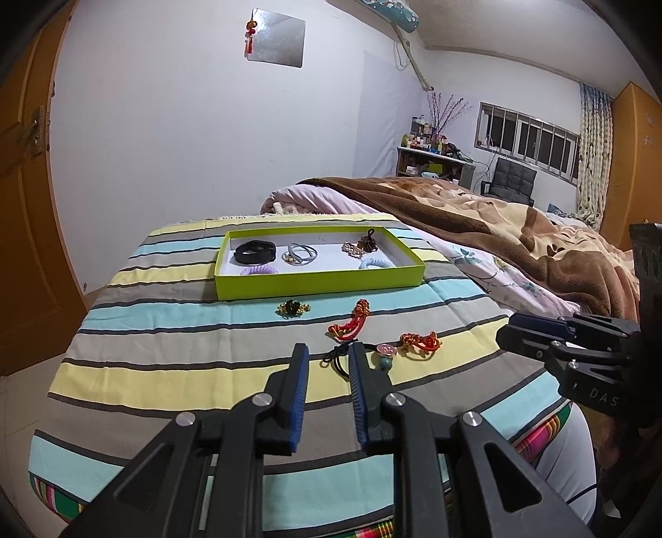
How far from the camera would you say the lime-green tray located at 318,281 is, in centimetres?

I'd say 30.5 cm.

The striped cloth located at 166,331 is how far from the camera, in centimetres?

Looks like 23.5 cm.

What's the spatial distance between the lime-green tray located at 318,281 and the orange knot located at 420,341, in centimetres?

Approximately 13.6 cm.

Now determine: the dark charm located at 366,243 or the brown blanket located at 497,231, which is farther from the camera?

I'd go with the brown blanket.

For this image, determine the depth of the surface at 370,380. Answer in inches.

I'd estimate 3.6 in.

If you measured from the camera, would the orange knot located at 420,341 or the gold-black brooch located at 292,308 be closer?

Going with the orange knot.

